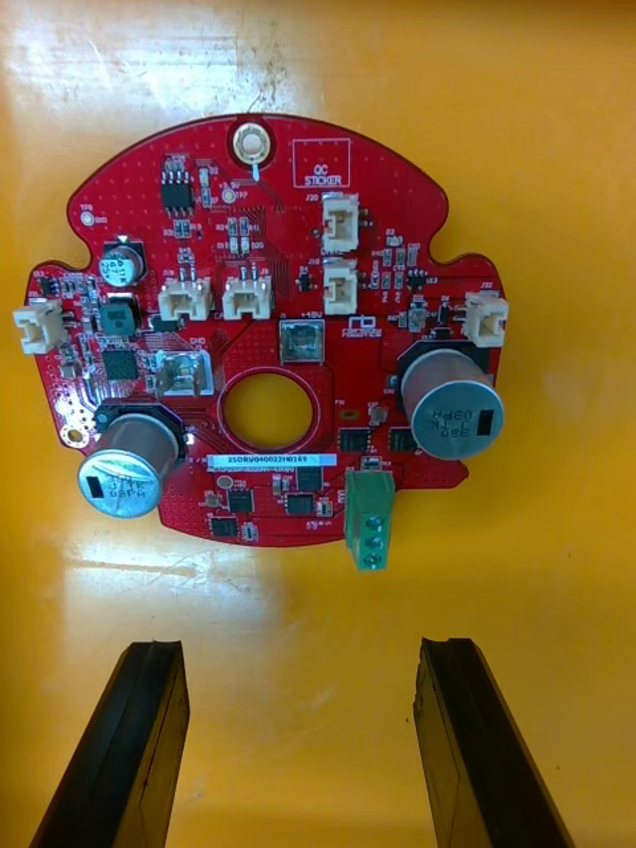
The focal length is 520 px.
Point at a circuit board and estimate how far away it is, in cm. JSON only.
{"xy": [224, 263], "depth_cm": 9.2}
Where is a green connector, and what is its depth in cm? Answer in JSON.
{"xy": [370, 501], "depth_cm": 10.8}
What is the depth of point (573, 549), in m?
0.126
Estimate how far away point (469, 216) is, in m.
0.099
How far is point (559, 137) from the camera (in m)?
0.094
